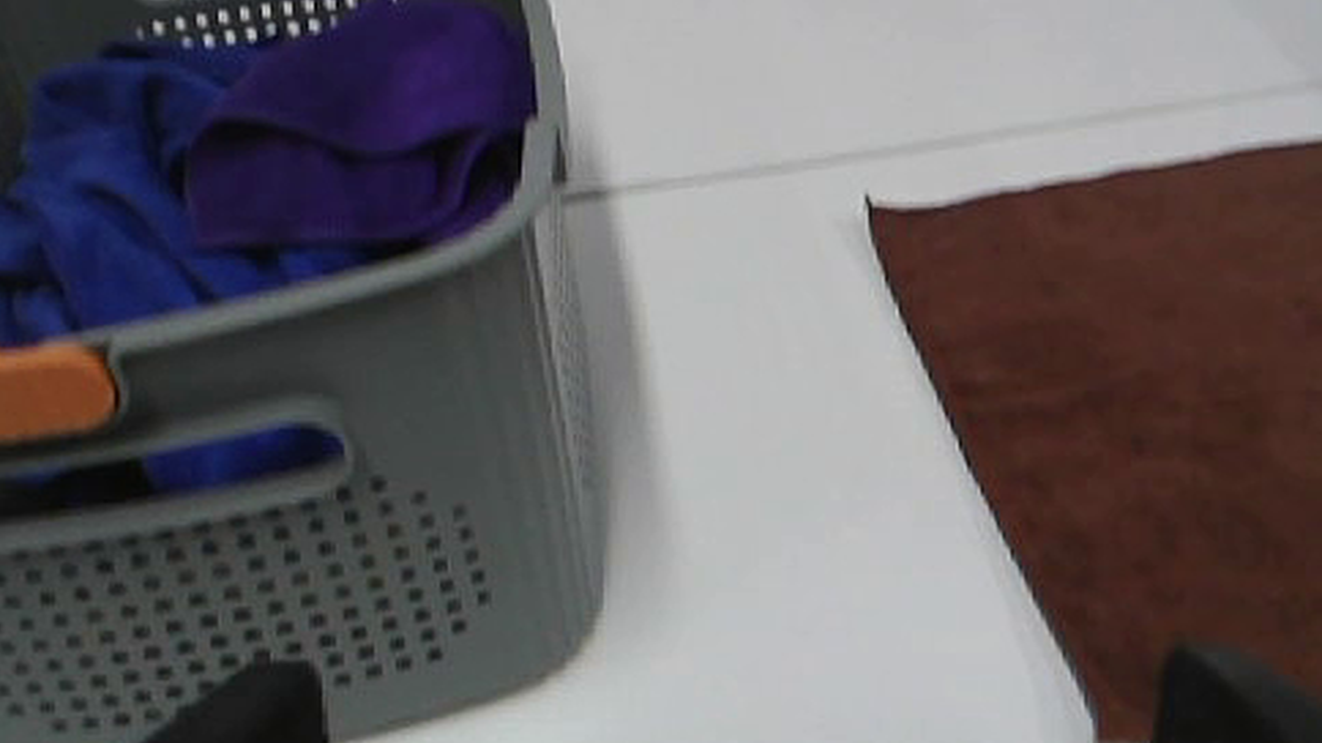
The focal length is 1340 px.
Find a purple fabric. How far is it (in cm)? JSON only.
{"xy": [375, 129], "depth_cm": 54.5}
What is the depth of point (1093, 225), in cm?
67.4
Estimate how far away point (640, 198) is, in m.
0.731
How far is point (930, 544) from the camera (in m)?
0.528
